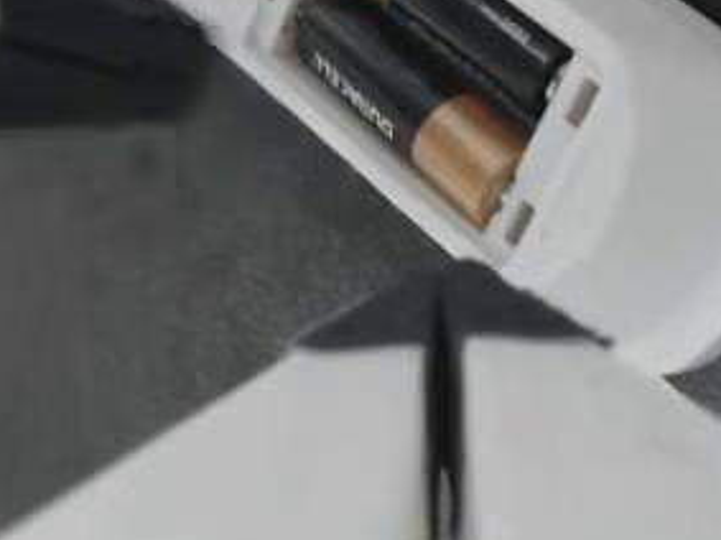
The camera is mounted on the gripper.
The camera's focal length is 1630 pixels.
which one closer to camera, the surface at (90, 217) or the surface at (329, 515)?
Answer: That would be the surface at (329, 515).
How far into the scene is the surface at (286, 90), counting from the camera, in inches?
Answer: Its depth is about 10.0 inches.
Verify: the surface at (650, 250) has smaller depth from the camera than the surface at (291, 454). Reply YES or NO.
Answer: NO
Guess how far the surface at (143, 141) is from the lens. Use inches.
Answer: 12.5 inches or so.
Camera distance of the surface at (151, 424), in inches?
Answer: Approximately 12.6 inches.
Now find how far the surface at (291, 454) is from the surface at (151, 424). Use inches.
Answer: Estimated: 9.6 inches.
